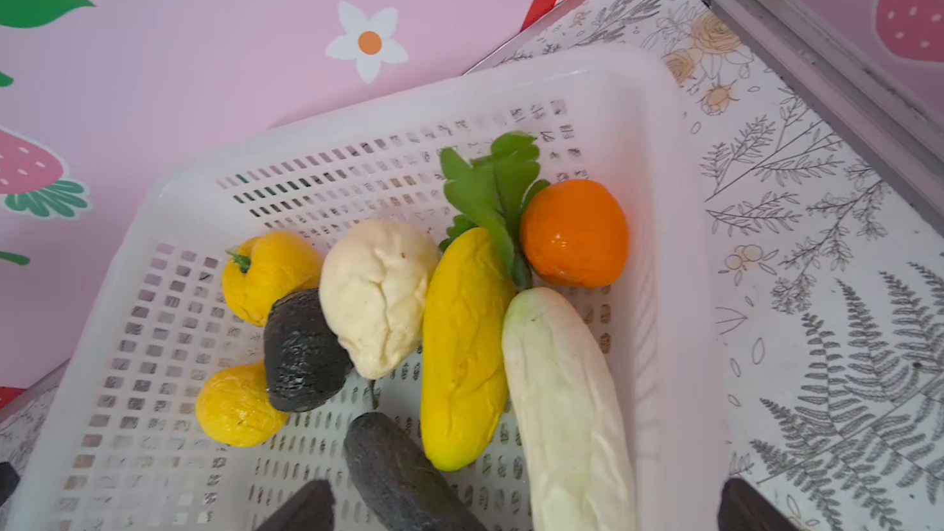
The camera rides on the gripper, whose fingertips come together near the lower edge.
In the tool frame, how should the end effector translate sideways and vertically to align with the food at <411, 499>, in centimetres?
left 5.7, down 11.3

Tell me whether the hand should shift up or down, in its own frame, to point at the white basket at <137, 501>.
down

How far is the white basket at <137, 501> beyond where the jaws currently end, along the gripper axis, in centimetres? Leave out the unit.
13.3

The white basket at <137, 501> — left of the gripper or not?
yes

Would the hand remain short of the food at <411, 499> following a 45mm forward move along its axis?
yes

